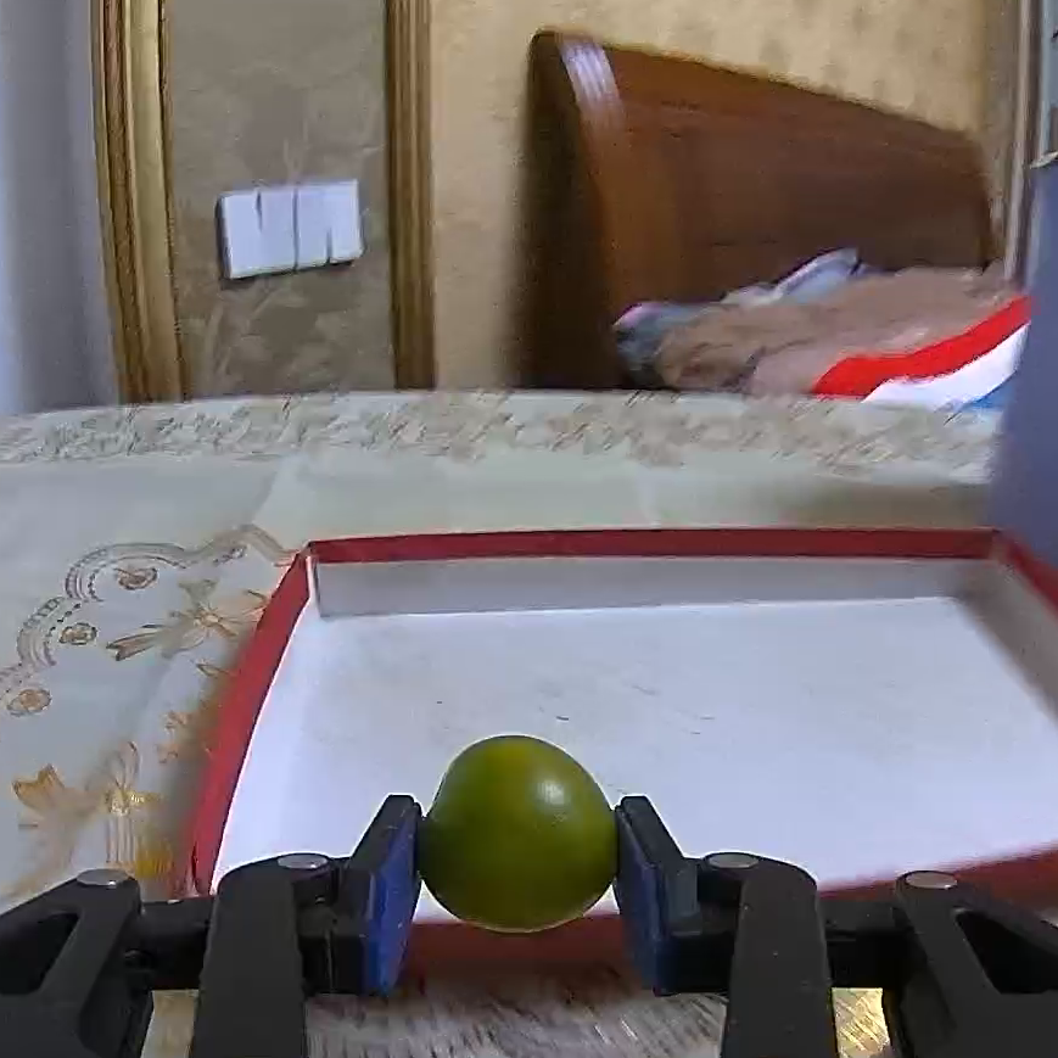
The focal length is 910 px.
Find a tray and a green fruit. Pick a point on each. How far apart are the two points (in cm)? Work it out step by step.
Tray: pixel (860, 710), depth ≈ 32.6 cm
Green fruit: pixel (514, 841), depth ≈ 13.6 cm
Offset across the image ≈ 13.0 cm
Depth offset = 32.6 − 13.6 = 19.0 cm
Total distance = √(offset across the image² + depth offset²) = √(13.0² + 19.0²) = 23.0 cm
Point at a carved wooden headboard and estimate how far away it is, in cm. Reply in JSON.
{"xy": [677, 177], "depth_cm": 128.7}
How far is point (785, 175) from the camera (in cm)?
149.6
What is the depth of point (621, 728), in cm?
32.0
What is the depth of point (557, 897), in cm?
13.8
